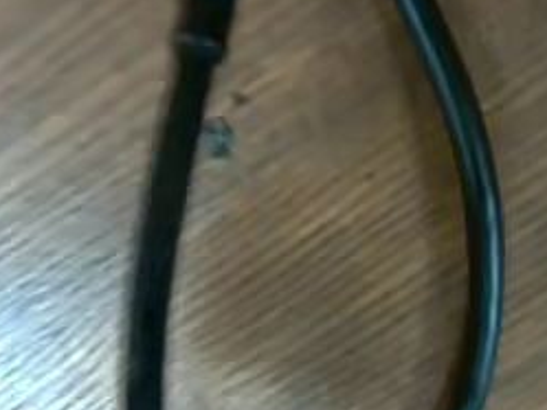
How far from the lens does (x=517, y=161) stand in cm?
11.6

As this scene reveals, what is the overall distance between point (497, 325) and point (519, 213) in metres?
0.02

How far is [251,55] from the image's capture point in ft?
0.39

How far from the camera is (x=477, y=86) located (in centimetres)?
11.4

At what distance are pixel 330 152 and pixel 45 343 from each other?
6.3 cm

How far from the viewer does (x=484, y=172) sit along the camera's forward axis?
0.374 feet

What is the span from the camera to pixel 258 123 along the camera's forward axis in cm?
12.0

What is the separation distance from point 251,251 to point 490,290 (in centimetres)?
4.1

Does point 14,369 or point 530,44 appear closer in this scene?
point 530,44

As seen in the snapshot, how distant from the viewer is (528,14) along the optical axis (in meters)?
0.11

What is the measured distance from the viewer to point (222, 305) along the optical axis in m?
0.13

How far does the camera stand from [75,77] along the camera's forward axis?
0.12 meters

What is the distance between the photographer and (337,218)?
4.76 inches

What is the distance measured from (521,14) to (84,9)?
0.07 m

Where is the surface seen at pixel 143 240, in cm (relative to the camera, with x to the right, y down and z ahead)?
(-2.3, 0.6, 12.5)

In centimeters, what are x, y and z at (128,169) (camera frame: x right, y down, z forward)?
(-2.5, -0.6, 12.4)

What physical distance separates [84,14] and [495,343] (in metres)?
0.09

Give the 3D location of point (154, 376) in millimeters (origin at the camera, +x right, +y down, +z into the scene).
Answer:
(-21, 31, 128)
